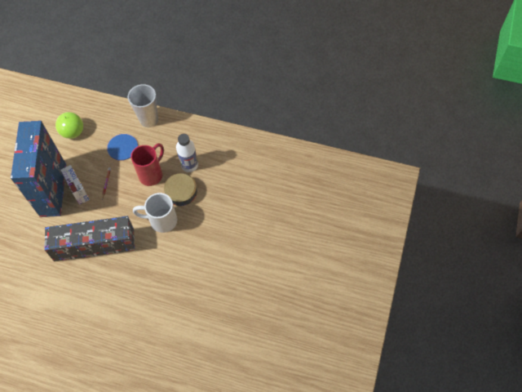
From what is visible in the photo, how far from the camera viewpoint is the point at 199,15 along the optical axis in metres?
2.81

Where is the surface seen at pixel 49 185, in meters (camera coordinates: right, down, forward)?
(-0.532, -0.026, 1.601)

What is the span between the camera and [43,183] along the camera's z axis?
5.116 ft

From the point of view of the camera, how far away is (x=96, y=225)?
62.36 inches

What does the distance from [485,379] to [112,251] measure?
50.03 inches

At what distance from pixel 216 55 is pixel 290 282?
140.6 cm

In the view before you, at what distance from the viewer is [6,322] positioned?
1553mm

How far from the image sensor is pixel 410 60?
267.0cm

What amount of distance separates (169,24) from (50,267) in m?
1.50

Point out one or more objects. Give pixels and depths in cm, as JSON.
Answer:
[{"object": "mug", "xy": [145, 157], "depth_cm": 170.6}, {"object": "bottle", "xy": [187, 153], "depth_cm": 165.6}]

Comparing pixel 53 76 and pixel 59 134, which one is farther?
pixel 53 76

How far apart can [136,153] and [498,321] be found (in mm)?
1336

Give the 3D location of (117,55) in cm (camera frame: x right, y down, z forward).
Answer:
(-61.0, -60.0, 271.7)

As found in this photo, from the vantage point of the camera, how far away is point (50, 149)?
1630 millimetres

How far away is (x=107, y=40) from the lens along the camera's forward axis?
2756 mm

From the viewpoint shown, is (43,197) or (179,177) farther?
(179,177)

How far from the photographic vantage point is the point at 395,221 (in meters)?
1.66

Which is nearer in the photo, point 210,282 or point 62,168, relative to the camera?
point 210,282
